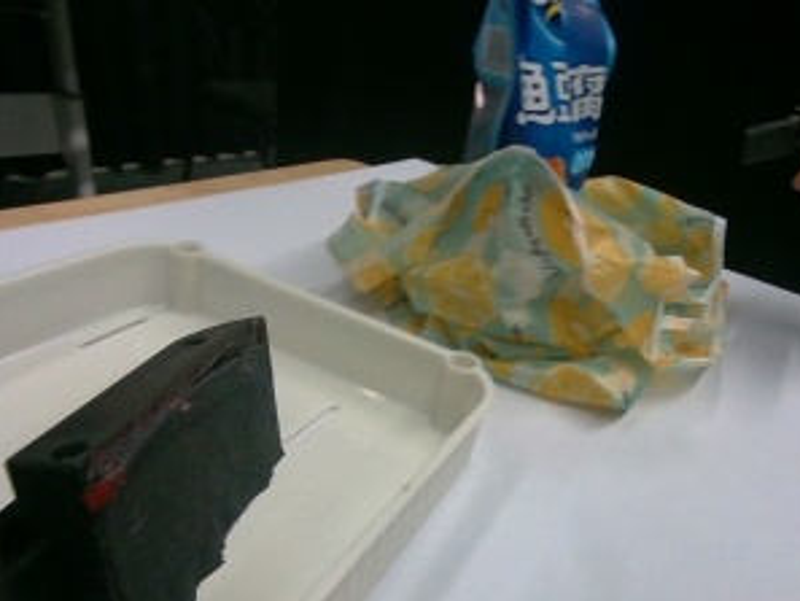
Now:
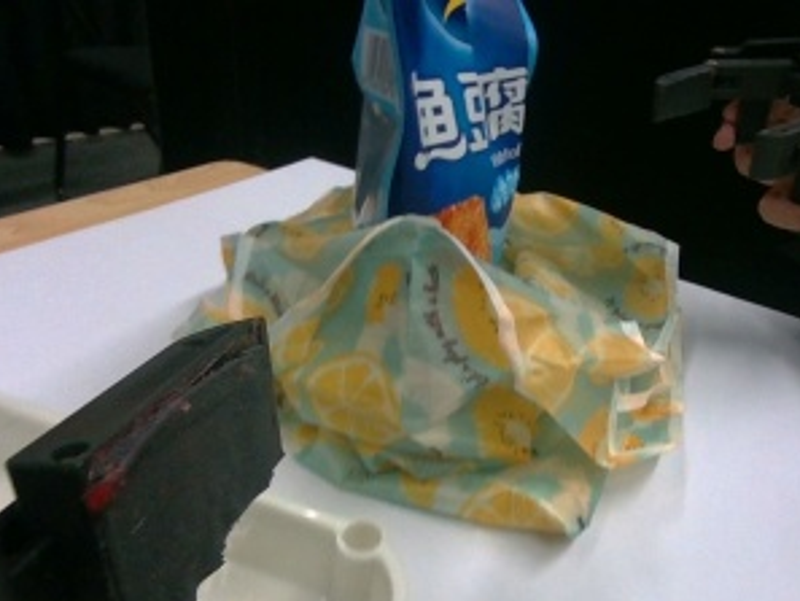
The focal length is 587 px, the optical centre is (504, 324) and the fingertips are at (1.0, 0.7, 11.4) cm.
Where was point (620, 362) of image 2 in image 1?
[664, 271]
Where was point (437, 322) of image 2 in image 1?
[527, 224]
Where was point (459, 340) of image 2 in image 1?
[542, 240]
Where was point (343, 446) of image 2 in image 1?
[442, 333]
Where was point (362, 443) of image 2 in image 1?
[460, 327]
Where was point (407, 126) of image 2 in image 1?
[513, 92]
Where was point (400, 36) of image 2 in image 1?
[514, 26]
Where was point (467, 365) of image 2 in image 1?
[547, 258]
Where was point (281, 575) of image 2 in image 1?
[396, 398]
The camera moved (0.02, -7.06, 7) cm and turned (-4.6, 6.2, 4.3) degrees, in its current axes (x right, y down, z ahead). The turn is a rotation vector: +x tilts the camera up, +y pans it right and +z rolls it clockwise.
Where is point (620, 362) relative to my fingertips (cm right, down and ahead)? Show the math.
Same point in image 1: (664, 271)
Lens distortion: small
Corrected for the turn = (664, 271) rotated by (4.6, -6.2, -4.3) degrees = (593, 215)
Parallax in y = 215 - 362 = -147 px
Pixels from centre = 215 - 324 = -109 px
Depth = (focal length * move down - pixels from centre * move ahead) / parallax = (587 * (-7.06) - (-109) * 7) / (-147) = (-4144.22 - (-763)) / (-147) = -3381.22 / (-147) = 23.0 cm
Right of the camera = (x - centre x) * depth / focal length = (620 - 504) * 23.0 / 587 = 4.5 cm
Down from the camera = (y - centre y) * depth / focal length = (362 - 324) * 23.0 / 587 = 1.5 cm
Offset = (right, down, depth) - fingertips = (4.5, 1.5, 23.0) - (1.0, 0.7, 11.4) = (3.5, 0.8, 11.6) cm
Is that point where the fingertips would close? no
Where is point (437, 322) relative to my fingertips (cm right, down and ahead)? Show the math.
Same point in image 1: (527, 224)
Lens distortion: small
Corrected for the turn = (527, 224) rotated by (4.6, -6.2, -4.3) degrees = (454, 175)
Parallax in y = 175 - 322 = -147 px
Pixels from centre = 175 - 324 = -149 px
Depth = (focal length * move down - pixels from centre * move ahead) / parallax = (587 * (-7.06) - (-149) * 7) / (-147) = (-4144.22 - (-1043)) / (-147) = -3101.22 / (-147) = 21.1 cm
Right of the camera = (x - centre x) * depth / focal length = (437 - 504) * 21.1 / 587 = -2.4 cm
Down from the camera = (y - centre y) * depth / focal length = (322 - 324) * 21.1 / 587 = -0.1 cm
Offset = (right, down, depth) - fingertips = (-2.4, -0.1, 21.1) - (1.0, 0.7, 11.4) = (-3.4, -0.8, 9.7) cm
Is that point where the fingertips would close? no
